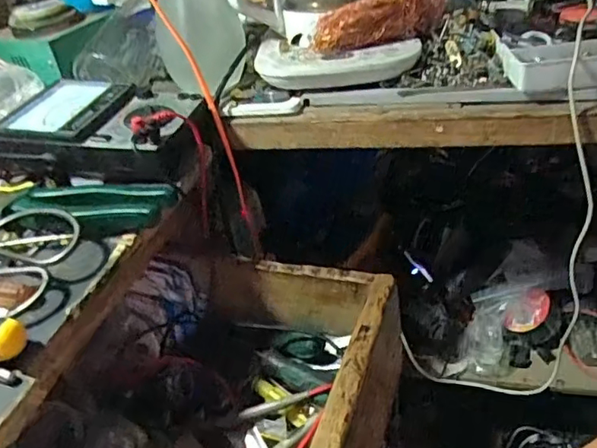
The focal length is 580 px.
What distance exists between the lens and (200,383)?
21.13 inches

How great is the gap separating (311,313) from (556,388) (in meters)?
0.379

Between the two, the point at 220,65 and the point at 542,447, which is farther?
the point at 542,447

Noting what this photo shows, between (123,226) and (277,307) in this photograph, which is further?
(277,307)

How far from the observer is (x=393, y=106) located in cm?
54.0

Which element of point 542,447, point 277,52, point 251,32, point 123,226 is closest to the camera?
point 123,226

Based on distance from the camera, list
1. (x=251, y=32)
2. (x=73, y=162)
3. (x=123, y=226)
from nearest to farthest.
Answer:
(x=123, y=226) → (x=73, y=162) → (x=251, y=32)

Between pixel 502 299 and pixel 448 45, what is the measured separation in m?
0.369

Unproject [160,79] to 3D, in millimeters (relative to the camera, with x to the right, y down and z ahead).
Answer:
(-160, -169, 679)

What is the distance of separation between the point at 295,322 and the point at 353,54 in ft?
0.890

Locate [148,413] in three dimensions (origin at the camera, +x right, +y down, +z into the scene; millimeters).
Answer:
(-130, 166, 525)

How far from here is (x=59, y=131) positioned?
0.509 metres

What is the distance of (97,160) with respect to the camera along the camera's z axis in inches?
20.27

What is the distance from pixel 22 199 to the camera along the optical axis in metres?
0.482

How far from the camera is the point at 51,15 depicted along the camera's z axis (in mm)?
644

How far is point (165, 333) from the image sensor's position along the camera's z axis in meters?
0.568

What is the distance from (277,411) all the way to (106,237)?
0.204 metres

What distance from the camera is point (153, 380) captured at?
548 millimetres

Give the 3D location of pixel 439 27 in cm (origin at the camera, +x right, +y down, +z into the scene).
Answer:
(14.8, -20.6, 58.9)

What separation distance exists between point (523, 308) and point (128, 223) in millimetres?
531

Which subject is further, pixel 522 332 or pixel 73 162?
pixel 522 332

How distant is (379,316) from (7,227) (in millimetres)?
304

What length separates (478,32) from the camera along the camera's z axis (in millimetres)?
569
